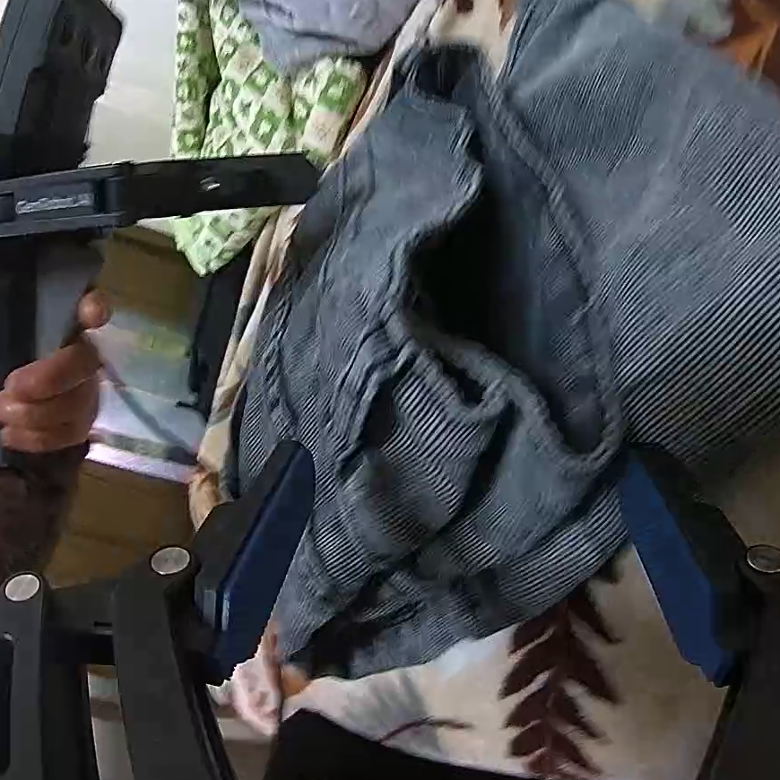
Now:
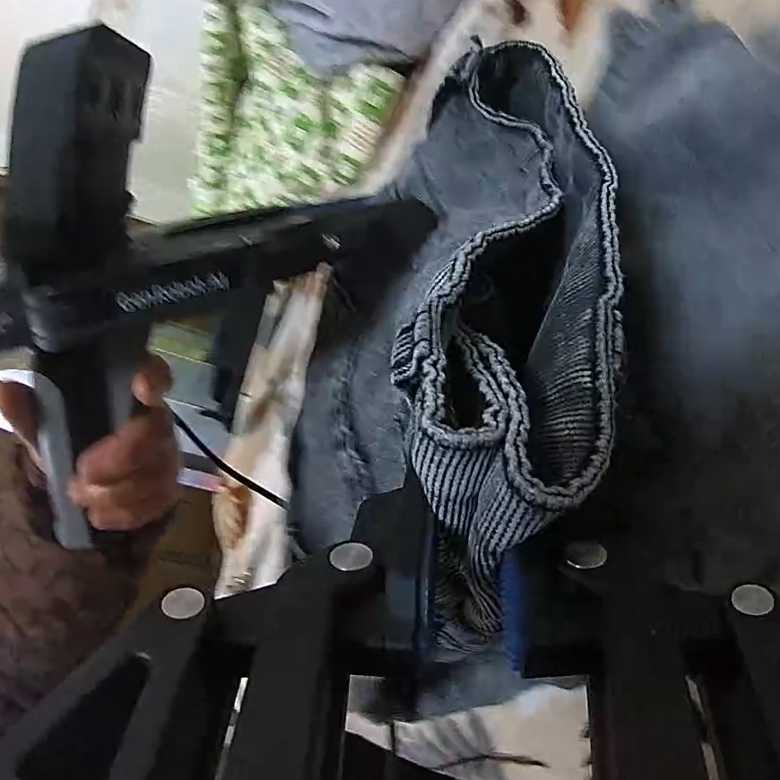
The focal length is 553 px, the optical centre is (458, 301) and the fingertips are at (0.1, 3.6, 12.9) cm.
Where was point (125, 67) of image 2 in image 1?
[97, 23]
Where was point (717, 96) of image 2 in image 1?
[601, 60]
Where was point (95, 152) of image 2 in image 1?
[60, 90]
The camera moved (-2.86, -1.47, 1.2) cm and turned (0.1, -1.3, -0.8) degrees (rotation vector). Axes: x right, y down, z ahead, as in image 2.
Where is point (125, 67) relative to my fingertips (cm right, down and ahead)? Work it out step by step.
In image 1: (97, 23)
Lens distortion: too large to triangulate
Depth: about 17.2 cm
Right of the camera: about -13.0 cm
Down from the camera: about -9.1 cm
Offset = (right, down, depth) - fingertips = (-13.0, -9.1, 17.2) - (0.1, 3.6, 12.9) = (-13.1, -12.7, 4.3) cm
Between the fingers? no
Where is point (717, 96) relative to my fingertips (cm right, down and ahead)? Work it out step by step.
In image 1: (601, 60)
Lens distortion: too large to triangulate
Depth: about 14.1 cm
Right of the camera: about 7.6 cm
Down from the camera: about -6.0 cm
Offset = (right, down, depth) - fingertips = (7.6, -6.0, 14.1) - (0.1, 3.6, 12.9) = (7.5, -9.6, 1.2) cm
Between the fingers? no
